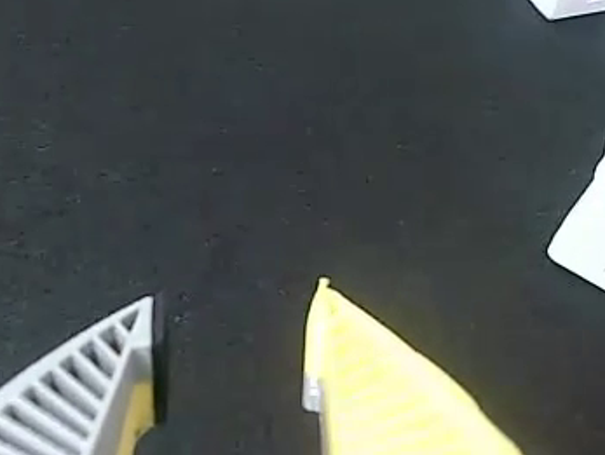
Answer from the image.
farther of the spot at (583, 448) and the spot at (546, 243): The spot at (546, 243)
the spot at (393, 199) distance from lens: 0.267 metres
distance from the spot at (583, 448) to the spot at (417, 234): 0.075 metres
camera depth of the spot at (452, 32): 0.316 metres
